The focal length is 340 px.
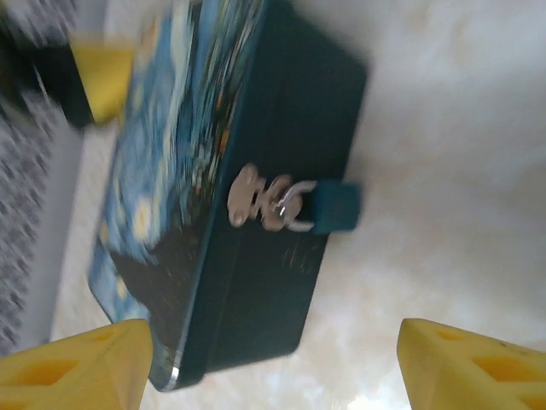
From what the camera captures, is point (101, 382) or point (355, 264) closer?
point (101, 382)

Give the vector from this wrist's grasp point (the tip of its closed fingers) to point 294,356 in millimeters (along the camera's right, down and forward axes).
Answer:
(11, 45, 88)

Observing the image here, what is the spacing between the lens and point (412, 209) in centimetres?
14.6

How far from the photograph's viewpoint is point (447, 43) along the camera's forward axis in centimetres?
14.4

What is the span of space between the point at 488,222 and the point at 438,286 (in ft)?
0.102

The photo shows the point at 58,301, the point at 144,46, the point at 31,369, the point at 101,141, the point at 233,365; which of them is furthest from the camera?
the point at 58,301

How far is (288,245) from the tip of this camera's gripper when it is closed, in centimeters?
6.3

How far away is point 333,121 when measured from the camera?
15.5 centimetres

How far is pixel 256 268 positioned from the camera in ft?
0.466

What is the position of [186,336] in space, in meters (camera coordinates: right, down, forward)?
(-0.033, 0.048, 0.126)

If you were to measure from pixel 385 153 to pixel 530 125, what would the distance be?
5.6 centimetres

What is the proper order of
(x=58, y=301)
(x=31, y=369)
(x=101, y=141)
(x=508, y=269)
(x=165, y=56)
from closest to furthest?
(x=31, y=369), (x=508, y=269), (x=165, y=56), (x=101, y=141), (x=58, y=301)

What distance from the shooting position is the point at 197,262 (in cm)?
12.4

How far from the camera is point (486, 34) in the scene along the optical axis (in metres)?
0.133

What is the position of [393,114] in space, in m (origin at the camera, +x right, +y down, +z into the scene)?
(0.057, -0.044, 0.158)

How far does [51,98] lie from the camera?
21.3 centimetres

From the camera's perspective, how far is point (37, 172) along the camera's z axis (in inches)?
22.38

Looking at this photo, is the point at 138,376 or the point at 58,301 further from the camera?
the point at 58,301

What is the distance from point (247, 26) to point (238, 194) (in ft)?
0.199

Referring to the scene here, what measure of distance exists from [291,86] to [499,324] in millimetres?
116

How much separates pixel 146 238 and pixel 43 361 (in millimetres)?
92

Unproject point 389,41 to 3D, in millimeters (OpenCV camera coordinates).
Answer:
(57, -83, 164)

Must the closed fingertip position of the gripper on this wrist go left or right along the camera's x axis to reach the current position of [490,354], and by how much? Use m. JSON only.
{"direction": "right", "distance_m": 0.045}

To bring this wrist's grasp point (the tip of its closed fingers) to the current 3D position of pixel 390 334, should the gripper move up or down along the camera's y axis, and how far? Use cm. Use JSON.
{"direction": "down", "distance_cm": 1.9}

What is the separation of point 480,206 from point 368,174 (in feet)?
0.169

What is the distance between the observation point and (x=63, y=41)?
0.715ft

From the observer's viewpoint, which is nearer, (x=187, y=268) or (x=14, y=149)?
(x=187, y=268)
